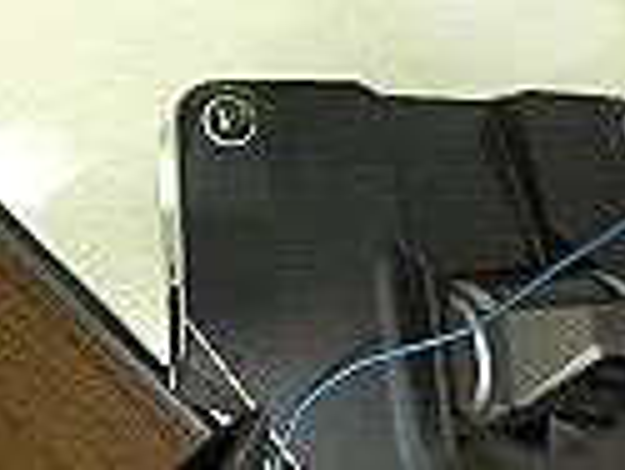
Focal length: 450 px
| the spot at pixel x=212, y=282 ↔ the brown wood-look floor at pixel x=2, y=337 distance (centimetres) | 48.6 |
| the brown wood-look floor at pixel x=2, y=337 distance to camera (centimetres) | 70.9 |
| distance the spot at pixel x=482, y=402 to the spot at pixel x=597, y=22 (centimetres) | 101.3 |
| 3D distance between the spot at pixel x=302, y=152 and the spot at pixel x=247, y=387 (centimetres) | 23.2 |
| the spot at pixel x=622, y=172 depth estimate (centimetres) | 58.0 |
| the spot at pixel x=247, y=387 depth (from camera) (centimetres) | 39.9 |
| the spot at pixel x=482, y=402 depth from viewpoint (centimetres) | 38.2 |
